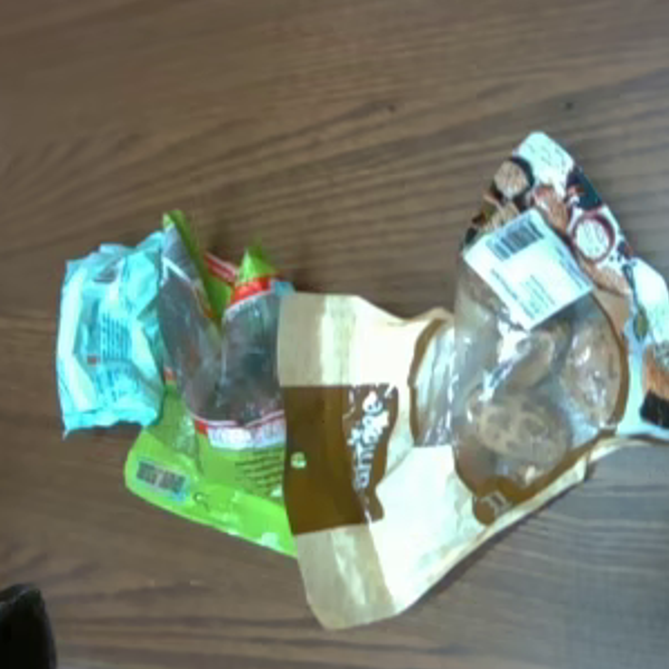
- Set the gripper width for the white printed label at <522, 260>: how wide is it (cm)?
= 3.6
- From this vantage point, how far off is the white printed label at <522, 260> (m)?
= 0.314
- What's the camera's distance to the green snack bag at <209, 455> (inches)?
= 15.1
